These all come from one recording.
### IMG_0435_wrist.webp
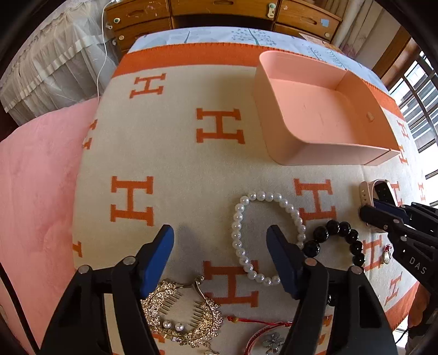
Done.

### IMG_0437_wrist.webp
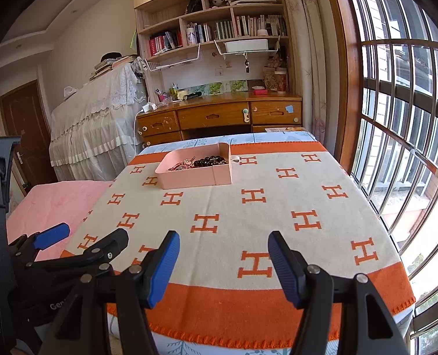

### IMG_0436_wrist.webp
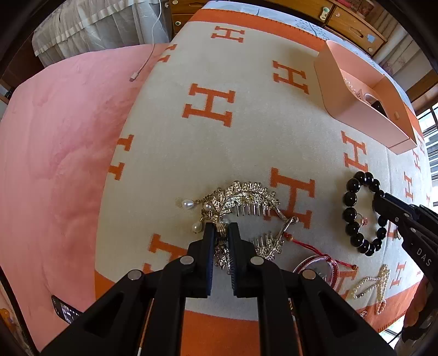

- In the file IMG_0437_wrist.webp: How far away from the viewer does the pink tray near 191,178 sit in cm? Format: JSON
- {"estimate_cm": 39.2}
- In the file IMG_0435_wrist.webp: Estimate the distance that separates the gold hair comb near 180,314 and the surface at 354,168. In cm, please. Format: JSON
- {"estimate_cm": 24.0}
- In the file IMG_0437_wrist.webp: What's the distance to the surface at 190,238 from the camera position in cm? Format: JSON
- {"estimate_cm": 27.8}
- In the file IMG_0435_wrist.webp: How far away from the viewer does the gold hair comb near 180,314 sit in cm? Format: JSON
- {"estimate_cm": 11.2}
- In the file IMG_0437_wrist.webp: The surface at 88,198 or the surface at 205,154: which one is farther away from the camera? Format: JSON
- {"estimate": "surface at 88,198"}
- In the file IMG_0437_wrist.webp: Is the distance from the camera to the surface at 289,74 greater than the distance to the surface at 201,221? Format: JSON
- {"estimate": true}
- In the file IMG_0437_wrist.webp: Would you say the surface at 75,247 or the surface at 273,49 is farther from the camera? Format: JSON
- {"estimate": "surface at 273,49"}
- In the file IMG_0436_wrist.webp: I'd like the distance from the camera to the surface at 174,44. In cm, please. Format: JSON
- {"estimate_cm": 16.4}
